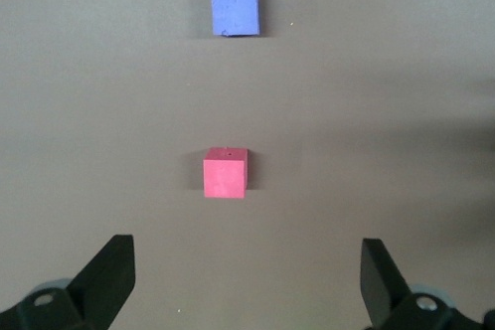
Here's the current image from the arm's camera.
Projected onto the approach axis, the distance from the fingertips to the purple block at 235,6 comes to 371 millimetres.
Distance from the claw tips to the red-pink block at 224,162 is estimated at 402 millimetres.
For the TCP to aim directly at the purple block at 235,6, the required in-plane correction is 41 millimetres left and 176 millimetres up.
